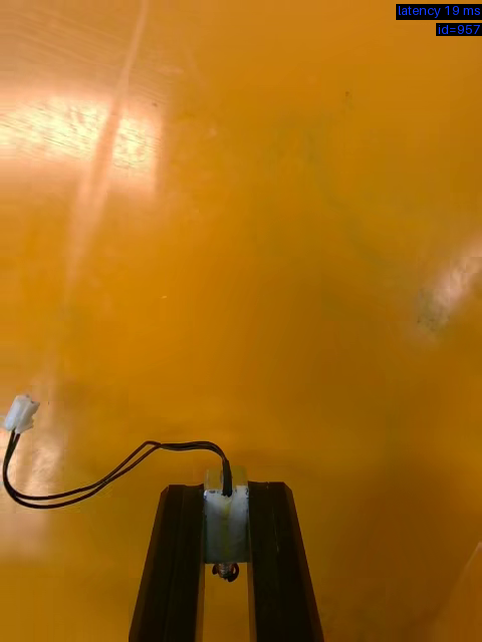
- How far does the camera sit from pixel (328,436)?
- 4.8 inches
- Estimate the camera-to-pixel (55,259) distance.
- 4.1 inches
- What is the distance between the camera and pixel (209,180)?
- 4.0 inches
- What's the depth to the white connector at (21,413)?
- 4.5 inches
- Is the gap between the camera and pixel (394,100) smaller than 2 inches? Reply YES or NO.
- NO
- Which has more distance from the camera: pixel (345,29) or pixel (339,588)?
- pixel (339,588)
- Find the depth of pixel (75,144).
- 3.9 inches
